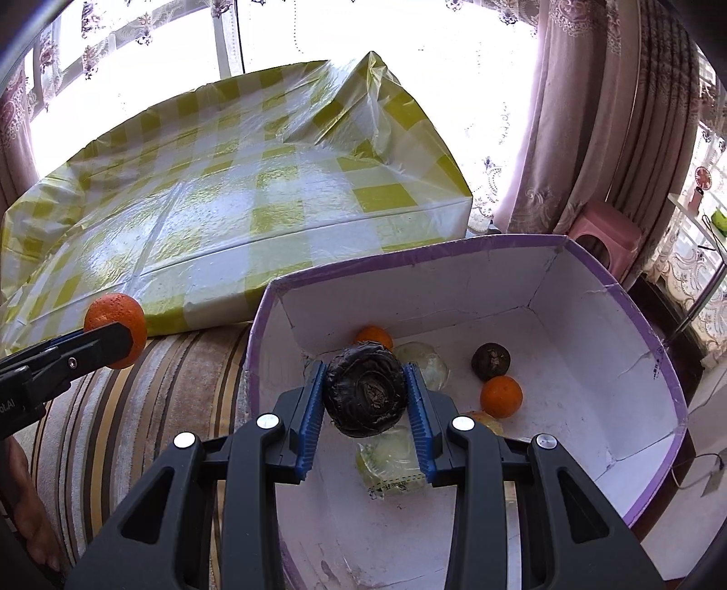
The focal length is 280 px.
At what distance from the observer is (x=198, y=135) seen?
480 mm

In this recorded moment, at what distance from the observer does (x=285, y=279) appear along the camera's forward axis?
7.63 inches

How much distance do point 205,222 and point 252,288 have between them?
145 mm

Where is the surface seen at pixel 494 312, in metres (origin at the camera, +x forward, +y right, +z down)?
(0.309, 0.154, 0.014)

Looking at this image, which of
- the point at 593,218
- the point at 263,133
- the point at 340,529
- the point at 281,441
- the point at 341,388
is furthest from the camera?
the point at 593,218

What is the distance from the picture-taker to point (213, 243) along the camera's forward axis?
24.3cm

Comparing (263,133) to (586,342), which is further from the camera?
(263,133)

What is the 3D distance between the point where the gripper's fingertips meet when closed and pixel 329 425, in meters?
0.134

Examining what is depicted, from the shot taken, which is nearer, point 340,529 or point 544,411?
point 340,529

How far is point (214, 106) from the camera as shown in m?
0.490

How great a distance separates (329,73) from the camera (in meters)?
0.426

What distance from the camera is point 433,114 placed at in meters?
0.736

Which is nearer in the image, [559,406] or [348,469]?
[348,469]

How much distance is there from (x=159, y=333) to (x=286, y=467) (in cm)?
19.9

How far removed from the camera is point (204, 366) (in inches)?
6.86

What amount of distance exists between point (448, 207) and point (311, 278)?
15.7cm

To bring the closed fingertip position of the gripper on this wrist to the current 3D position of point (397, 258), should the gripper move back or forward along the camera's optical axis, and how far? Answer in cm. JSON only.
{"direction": "forward", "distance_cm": 8.5}

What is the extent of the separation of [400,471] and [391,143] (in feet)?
1.144

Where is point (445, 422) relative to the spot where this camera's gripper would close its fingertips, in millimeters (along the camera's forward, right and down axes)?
(-48, 25, 3)

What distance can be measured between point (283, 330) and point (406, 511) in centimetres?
18.4

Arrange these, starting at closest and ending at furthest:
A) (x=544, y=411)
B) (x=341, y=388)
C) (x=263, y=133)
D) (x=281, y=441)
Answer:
1. (x=281, y=441)
2. (x=341, y=388)
3. (x=544, y=411)
4. (x=263, y=133)

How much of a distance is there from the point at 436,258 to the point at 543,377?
0.602 ft

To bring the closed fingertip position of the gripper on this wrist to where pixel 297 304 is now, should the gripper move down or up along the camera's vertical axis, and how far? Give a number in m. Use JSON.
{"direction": "up", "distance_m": 0.033}

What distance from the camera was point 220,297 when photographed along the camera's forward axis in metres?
0.197

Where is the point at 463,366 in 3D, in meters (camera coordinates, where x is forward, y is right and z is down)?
(0.270, 0.101, 0.069)

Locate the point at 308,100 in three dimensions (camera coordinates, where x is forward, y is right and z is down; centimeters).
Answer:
(43.8, -11.3, -39.4)

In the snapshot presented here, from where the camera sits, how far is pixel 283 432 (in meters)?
0.075
